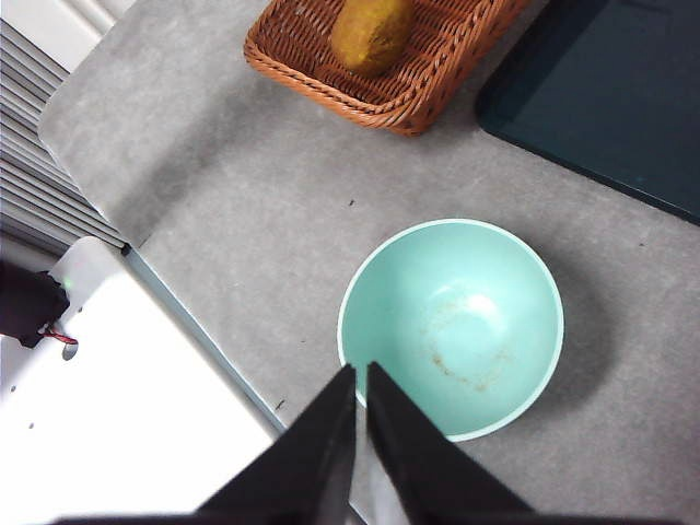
Operator: How much distance separates the camera from the tray seen at 613,98?
(A) 32cm
(B) 55cm
Robot: A
Operator: quick q: the kiwi seen at 372,33 under 50cm from the cam?
(A) Yes
(B) No
Robot: A
Operator: From this vantage point, how far off is the point at 617,27?
(A) 34cm
(B) 18cm
Robot: A
Operator: If I'm looking through this camera, how far away is the point at 640,281?
(A) 28cm
(B) 15cm
Robot: A
Operator: How far is the point at 574,317 from me, looking through this camera?
(A) 19cm
(B) 29cm
Robot: B
Operator: need distance the tray seen at 613,98 to the kiwi seen at 372,33
(A) 12cm
(B) 17cm
Robot: B
Operator: Give me the range from the camera to the point at 491,92.
(A) 36cm
(B) 107cm
(C) 62cm
Robot: A
